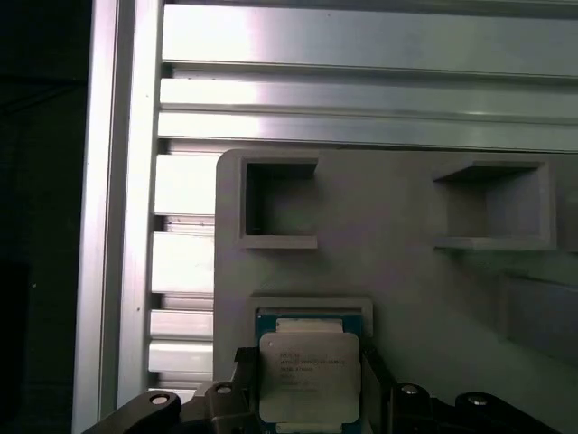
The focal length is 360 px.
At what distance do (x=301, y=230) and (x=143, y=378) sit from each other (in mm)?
111

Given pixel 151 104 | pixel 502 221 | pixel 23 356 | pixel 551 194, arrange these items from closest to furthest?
1. pixel 551 194
2. pixel 502 221
3. pixel 151 104
4. pixel 23 356

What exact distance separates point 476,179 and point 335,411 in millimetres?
123

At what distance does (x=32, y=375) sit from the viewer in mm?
1006

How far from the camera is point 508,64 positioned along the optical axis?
187mm

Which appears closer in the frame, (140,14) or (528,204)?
(528,204)

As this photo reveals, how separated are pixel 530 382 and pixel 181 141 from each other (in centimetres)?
21.5

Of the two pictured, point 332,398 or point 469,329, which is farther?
point 469,329

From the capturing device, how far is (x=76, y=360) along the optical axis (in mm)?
181

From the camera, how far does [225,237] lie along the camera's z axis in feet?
0.58

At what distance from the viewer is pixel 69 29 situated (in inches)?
40.19

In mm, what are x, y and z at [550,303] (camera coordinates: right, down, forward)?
(108, 34, 146)

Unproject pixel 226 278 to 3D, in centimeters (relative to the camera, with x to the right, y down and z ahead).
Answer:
(-3.0, 2.9, 17.7)

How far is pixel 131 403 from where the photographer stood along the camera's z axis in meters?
0.10

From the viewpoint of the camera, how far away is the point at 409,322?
17.7 cm

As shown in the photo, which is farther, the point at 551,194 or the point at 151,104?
the point at 151,104

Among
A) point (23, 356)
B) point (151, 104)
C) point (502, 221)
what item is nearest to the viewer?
point (502, 221)

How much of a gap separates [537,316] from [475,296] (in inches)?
1.12

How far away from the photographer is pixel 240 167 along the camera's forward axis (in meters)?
0.14

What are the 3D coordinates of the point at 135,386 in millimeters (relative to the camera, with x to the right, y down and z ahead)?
(-78, 85, 183)

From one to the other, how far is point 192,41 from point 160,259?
0.12m

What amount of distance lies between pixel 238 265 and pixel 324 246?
4.3cm

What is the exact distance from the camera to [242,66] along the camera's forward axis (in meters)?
0.19
